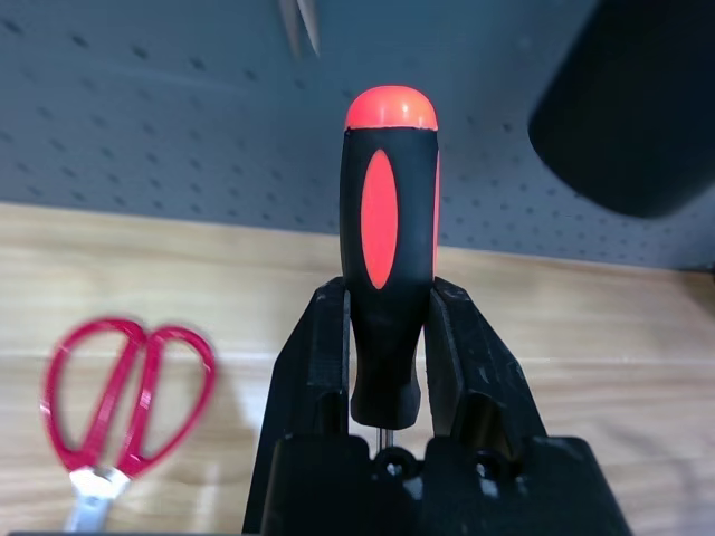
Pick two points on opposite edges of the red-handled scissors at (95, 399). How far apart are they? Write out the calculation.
Real size ≈ 8.5 cm
Endpoints: (52, 360), (160, 458)
Size in pixels = √((160 - 52)² + (458 - 360)²) = 146 px
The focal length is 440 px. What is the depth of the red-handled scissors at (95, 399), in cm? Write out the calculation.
Depth = focal length · real size / size in pixels = 440 · 8.5 / 146 = 25.6 cm
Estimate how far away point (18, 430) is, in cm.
23.4
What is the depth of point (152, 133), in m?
0.240
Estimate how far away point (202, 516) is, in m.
0.240
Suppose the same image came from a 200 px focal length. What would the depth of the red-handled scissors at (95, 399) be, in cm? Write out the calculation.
Depth = focal length · real size / size in pixels = 200 · 8.5 / 146 = 11.6 cm
